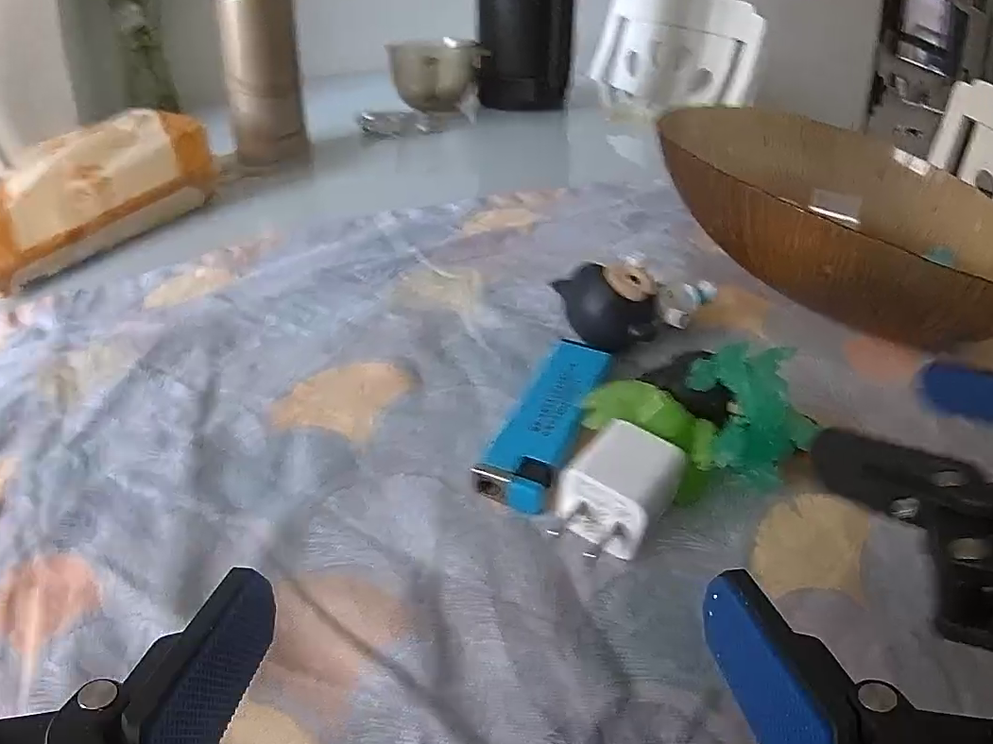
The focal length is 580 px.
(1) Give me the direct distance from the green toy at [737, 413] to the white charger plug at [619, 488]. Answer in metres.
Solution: 0.05 metres.
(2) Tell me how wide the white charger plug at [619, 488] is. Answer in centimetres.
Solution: 3 centimetres.
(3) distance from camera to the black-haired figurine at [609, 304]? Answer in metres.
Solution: 0.22 metres.
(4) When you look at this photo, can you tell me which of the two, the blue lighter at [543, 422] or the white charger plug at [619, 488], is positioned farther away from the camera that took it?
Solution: The blue lighter.
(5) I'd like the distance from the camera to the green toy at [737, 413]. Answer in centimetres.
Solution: 18 centimetres.
